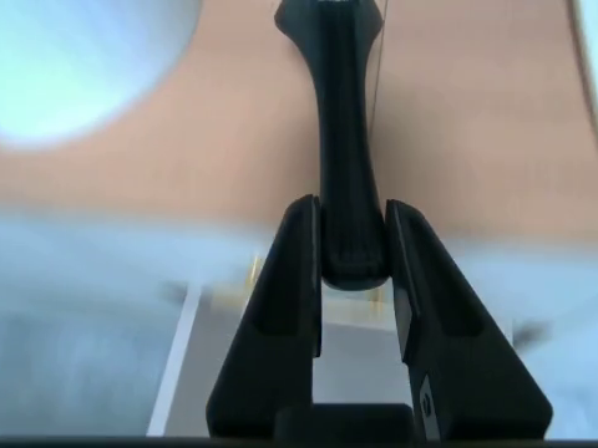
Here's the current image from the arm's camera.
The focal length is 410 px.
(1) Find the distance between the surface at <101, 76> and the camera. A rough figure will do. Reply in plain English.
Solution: The camera is separated from the surface at <101, 76> by 0.21 meters.
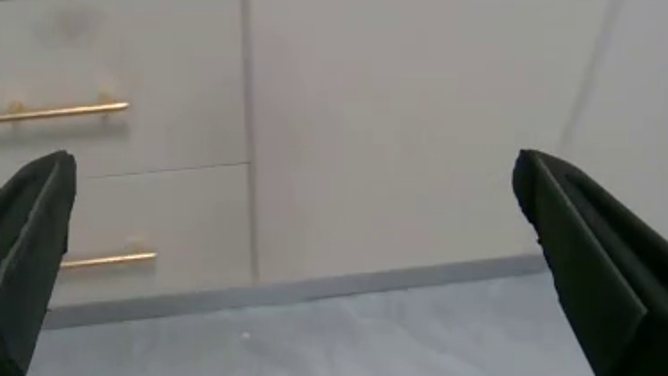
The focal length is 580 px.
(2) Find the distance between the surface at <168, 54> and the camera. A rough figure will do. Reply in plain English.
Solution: The camera is separated from the surface at <168, 54> by 0.61 meters.
